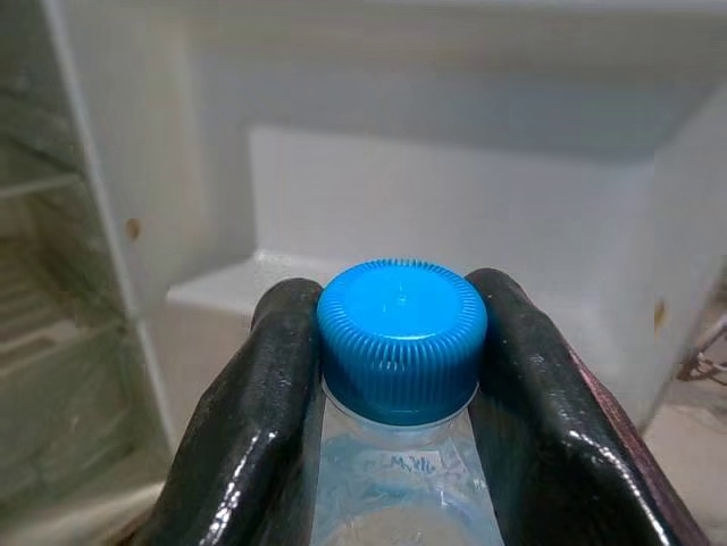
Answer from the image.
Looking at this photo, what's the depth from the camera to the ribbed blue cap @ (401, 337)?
roughly 7.2 centimetres
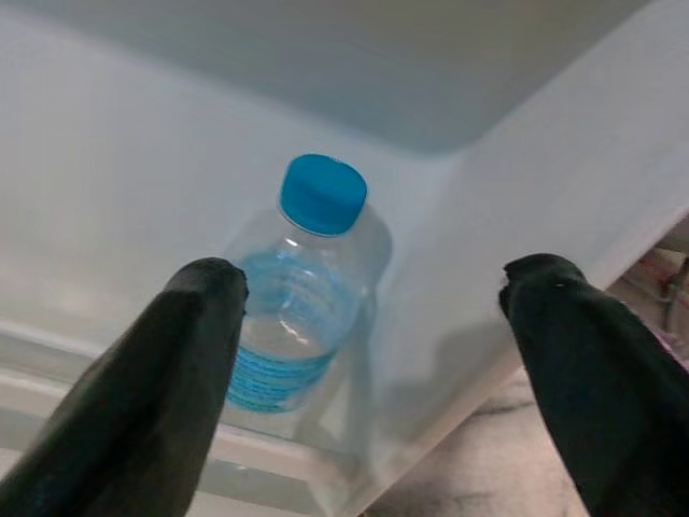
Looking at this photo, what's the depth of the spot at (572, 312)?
roughly 7.7 centimetres
